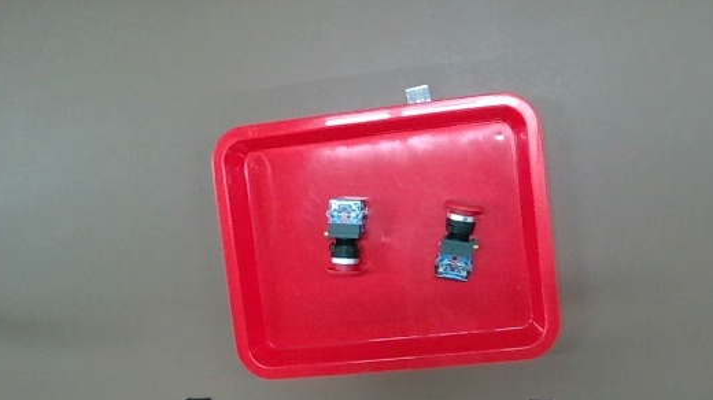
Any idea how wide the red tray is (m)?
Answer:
About 0.335 m
